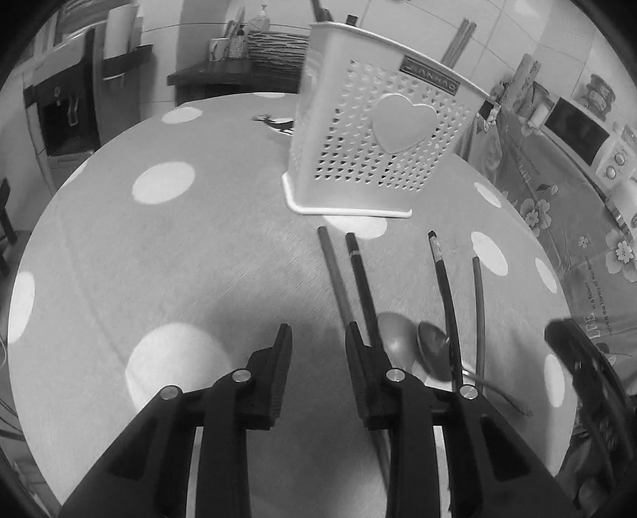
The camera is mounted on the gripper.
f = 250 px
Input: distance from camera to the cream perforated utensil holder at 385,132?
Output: 15.1 centimeters
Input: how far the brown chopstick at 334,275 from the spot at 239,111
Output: 32.9 centimeters
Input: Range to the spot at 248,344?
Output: 13.3 centimeters
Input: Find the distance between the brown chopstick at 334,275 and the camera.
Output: 17.2 centimeters
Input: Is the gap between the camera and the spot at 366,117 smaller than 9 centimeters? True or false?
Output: false
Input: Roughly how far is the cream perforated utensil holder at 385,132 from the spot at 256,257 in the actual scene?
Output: 13.0 centimeters
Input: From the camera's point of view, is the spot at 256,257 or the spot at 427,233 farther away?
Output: the spot at 427,233
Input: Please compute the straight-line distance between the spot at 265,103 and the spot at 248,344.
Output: 41.4 centimeters
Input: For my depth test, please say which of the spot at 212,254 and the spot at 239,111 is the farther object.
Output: the spot at 239,111
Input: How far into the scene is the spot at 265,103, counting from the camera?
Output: 36.2 centimeters
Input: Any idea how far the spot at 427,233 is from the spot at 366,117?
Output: 14.1 centimeters
